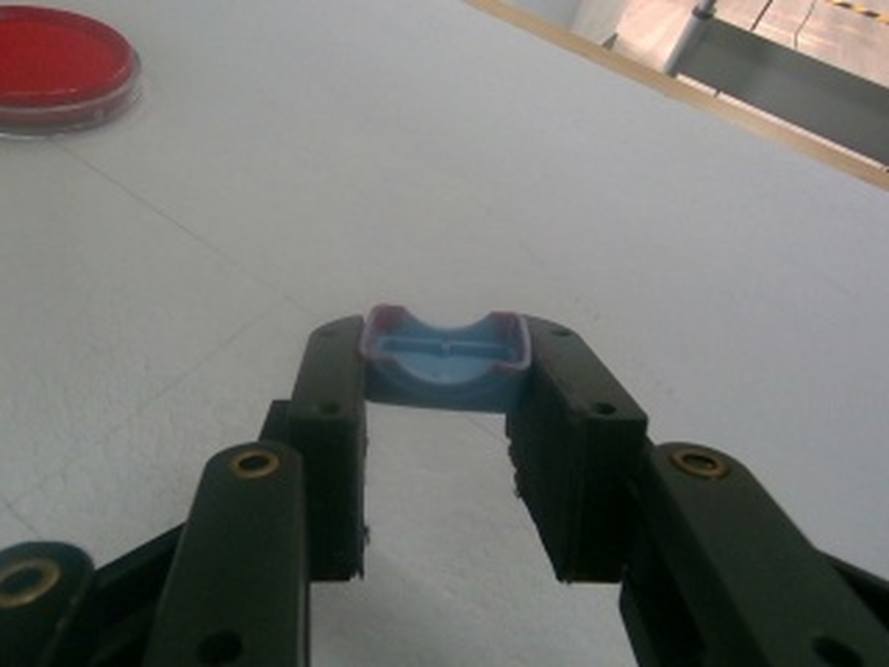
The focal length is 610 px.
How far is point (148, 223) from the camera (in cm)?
20.0
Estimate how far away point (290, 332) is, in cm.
18.1
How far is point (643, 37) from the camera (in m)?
2.371
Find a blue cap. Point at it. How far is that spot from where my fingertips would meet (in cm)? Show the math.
Where the fingertips would meet: at (432, 367), depth ≈ 11.2 cm
Blue cap: at (443, 359), depth ≈ 8.2 cm
Forward = object depth − fingertip depth = 8.2 − 11.2 = -3.0 cm
Right of the fingertips ≈ -0.1 cm
Down from the fingertips ≈ -0.3 cm
Total distance = √(forward² + right² + down²) = √((-3.0)² + (-0.1)² + (-0.3)²) = 3.0 cm
